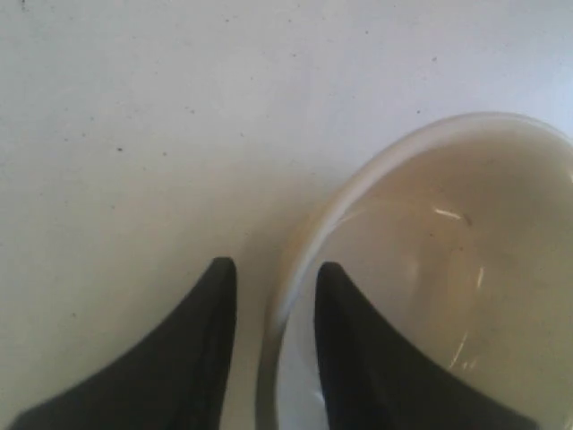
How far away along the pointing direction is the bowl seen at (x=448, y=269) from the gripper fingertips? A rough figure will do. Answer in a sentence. The approach-axis offset between the TCP and the bowl seen at (x=448, y=269) is 0.04 m.
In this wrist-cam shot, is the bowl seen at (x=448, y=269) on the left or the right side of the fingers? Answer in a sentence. Relative to the end effector, the bowl seen at (x=448, y=269) falls on the right.
